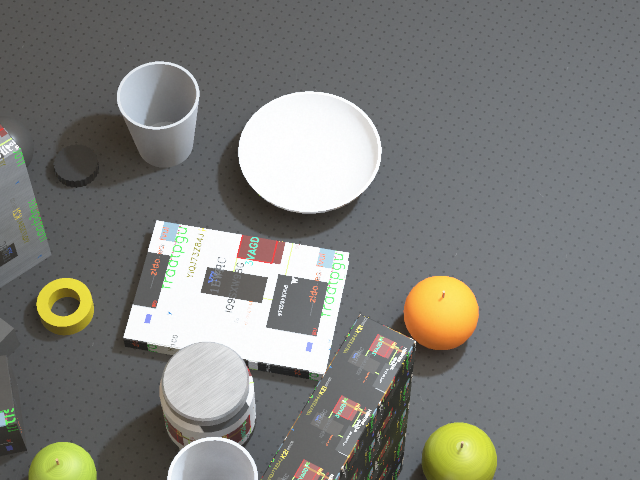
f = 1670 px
Measured point to point, the cup at 160,106 and the book at 239,298 are 24 cm apart.
The z-distance from the camera to the cap at 76,165 is 175 cm.
The camera is separated from the cup at 160,106 by 177 cm.
Relative to the camera, the book at 239,298 sits at a depth of 167 cm.
The estimated depth of the spot at 257,58 from the camera is 184 cm.
